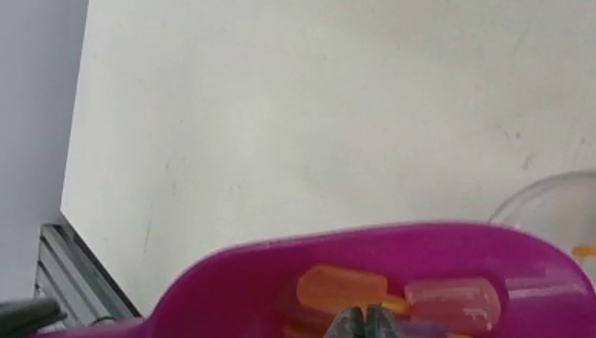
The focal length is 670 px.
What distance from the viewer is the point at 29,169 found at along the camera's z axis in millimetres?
737

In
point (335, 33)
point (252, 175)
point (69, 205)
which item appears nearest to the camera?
point (335, 33)

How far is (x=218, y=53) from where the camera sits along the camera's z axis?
44.9 cm

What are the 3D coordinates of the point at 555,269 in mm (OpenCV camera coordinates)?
(63, 24, 155)

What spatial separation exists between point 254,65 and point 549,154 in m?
0.217

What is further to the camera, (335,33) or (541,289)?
(335,33)

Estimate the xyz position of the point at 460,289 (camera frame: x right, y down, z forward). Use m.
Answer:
(0.041, 0.030, 0.161)

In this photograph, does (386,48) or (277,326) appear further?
(386,48)

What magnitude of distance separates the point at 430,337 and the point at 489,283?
20mm

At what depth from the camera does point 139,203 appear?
544 millimetres

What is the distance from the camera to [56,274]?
0.721 metres

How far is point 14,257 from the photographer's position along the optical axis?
0.765 metres

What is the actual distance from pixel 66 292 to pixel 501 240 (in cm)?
61.6

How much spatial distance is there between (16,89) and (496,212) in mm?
582

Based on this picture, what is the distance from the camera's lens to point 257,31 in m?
0.413

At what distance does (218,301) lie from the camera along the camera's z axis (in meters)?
0.185

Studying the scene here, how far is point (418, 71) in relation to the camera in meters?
0.300

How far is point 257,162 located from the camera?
0.405 metres

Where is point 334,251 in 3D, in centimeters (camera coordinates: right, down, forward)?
(1.0, 2.2, 17.3)

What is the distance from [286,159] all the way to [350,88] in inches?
2.50

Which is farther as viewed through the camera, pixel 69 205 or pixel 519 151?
pixel 69 205

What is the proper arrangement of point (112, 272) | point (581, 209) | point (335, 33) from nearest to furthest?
point (581, 209)
point (335, 33)
point (112, 272)

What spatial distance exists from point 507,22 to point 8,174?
607mm
